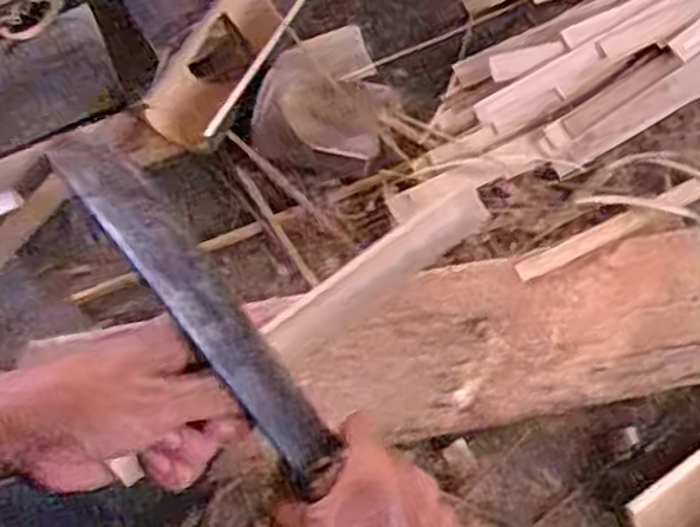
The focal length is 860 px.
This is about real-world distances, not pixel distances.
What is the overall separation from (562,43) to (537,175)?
117 millimetres

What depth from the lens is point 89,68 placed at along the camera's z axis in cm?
70.8

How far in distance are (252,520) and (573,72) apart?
437 mm

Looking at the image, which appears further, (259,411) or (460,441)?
(460,441)

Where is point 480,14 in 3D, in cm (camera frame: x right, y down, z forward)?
(12.0, -22.9, 77.0)

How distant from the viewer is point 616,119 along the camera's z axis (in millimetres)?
717

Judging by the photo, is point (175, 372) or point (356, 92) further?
point (356, 92)

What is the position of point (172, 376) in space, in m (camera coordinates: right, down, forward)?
(-0.085, 0.053, 0.431)

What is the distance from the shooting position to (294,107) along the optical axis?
0.72 meters

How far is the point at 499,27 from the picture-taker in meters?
0.77

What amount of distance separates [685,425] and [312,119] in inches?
15.30

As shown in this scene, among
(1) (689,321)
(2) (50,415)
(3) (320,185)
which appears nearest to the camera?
(2) (50,415)

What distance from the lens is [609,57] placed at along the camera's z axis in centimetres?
71.7

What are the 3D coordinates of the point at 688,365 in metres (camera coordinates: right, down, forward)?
(0.254, 0.076, 0.645)

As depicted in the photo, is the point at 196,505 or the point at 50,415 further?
the point at 196,505

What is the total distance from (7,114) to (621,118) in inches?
20.10

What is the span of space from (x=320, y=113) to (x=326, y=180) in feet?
0.21

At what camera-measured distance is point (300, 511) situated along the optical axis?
43.9 centimetres

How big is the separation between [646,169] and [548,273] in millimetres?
146

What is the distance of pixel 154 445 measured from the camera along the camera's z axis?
0.43 m

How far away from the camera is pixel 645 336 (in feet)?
2.13

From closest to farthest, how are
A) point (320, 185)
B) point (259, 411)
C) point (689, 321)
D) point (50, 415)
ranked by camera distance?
point (50, 415) < point (259, 411) < point (689, 321) < point (320, 185)

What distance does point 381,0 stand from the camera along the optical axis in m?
0.76
